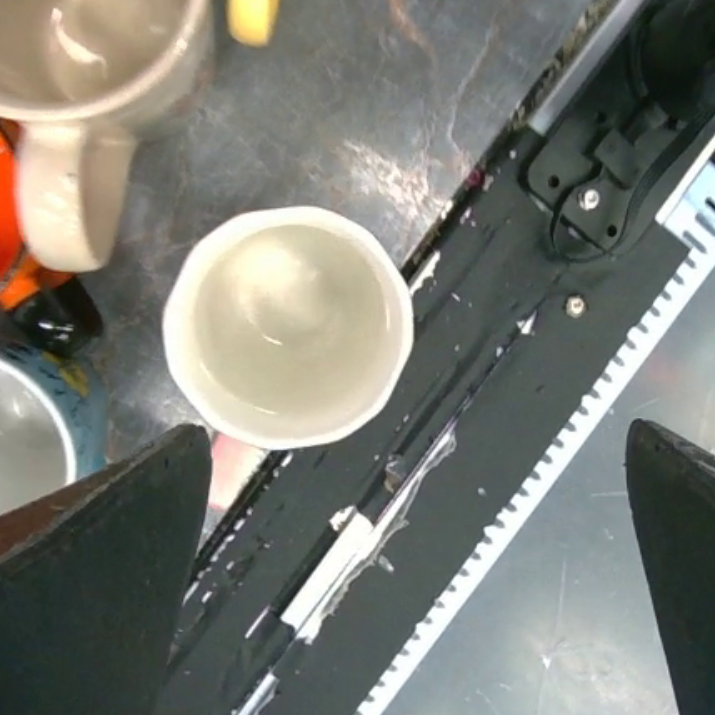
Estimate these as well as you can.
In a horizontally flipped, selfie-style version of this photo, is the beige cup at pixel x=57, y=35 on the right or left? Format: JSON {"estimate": "right"}
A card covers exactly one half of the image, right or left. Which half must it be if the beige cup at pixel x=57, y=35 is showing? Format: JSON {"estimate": "right"}
